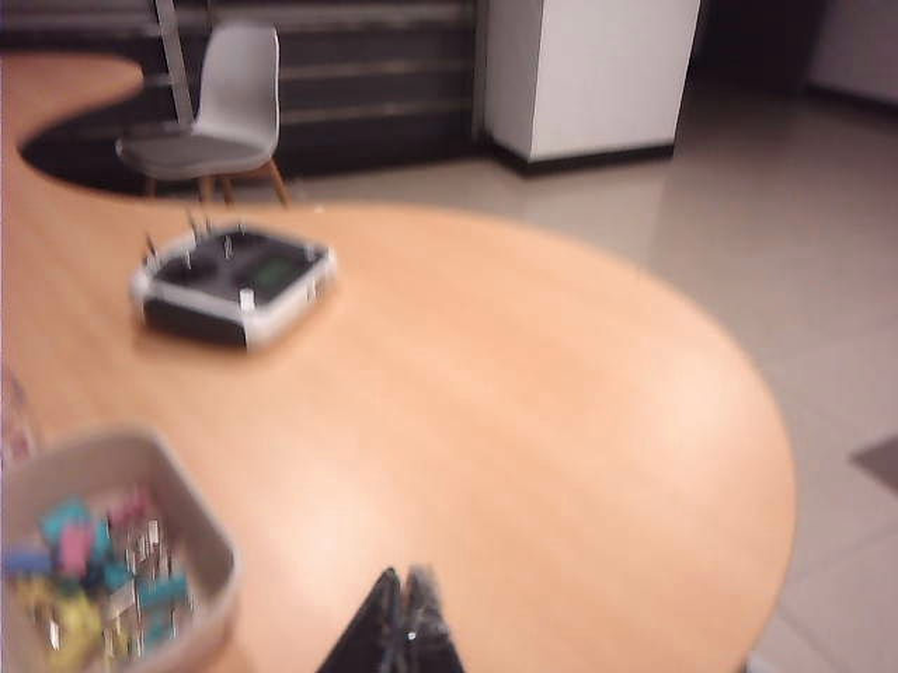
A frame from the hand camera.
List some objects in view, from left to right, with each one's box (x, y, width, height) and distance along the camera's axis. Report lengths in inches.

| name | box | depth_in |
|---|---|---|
| colorful clip | [1, 547, 51, 31] | 13.7 |
| beige plastic container | [3, 428, 237, 245] | 16.5 |
| colorful clip | [39, 498, 52, 49] | 15.7 |
| colorful clip | [49, 593, 53, 79] | 13.3 |
| colorful clip | [59, 523, 35, 56] | 14.6 |
| colorful clip | [90, 520, 22, 44] | 14.8 |
| colorful clip | [104, 562, 28, 30] | 14.4 |
| colorful clip | [108, 488, 44, 41] | 16.3 |
| white chair | [116, 22, 172, 183] | 90.7 |
| colorful clip | [138, 575, 50, 35] | 14.3 |
| colorful clip | [143, 614, 31, 37] | 13.5 |

